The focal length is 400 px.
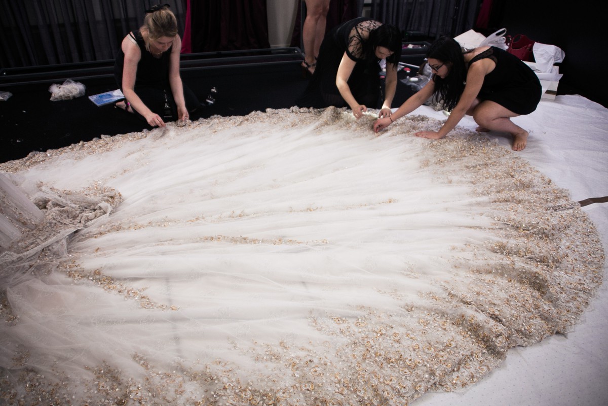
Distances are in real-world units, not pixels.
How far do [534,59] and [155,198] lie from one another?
3368 mm

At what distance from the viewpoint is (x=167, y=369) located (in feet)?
3.77

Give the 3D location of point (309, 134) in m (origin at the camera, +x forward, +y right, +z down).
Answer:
(2.42, 0.04, -0.42)

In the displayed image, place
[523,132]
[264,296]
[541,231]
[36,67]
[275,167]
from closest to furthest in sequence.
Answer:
[264,296]
[541,231]
[275,167]
[523,132]
[36,67]

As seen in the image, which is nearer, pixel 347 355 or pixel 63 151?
pixel 347 355

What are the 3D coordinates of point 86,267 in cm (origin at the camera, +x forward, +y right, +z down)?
(139, -76, 22)

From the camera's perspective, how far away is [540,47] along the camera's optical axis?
3537 millimetres

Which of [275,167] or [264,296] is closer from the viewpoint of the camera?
[264,296]

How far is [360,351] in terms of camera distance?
123cm

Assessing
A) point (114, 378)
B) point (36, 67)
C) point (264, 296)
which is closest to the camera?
point (114, 378)

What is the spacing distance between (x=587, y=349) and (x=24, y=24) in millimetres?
4889

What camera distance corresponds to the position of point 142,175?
2.03 m

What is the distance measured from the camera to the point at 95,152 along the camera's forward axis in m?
2.30

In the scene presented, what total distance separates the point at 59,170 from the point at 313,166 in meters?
1.33

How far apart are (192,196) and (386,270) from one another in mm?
937

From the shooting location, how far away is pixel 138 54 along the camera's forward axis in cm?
247

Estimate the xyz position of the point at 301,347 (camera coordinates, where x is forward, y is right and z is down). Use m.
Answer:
(1.22, -0.01, 0.44)

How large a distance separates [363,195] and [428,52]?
0.88m

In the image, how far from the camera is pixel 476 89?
2215mm

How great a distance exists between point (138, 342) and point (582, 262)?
170cm

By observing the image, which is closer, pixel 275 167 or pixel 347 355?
pixel 347 355

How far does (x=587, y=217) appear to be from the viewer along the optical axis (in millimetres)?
1851

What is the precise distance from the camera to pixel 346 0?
449 centimetres
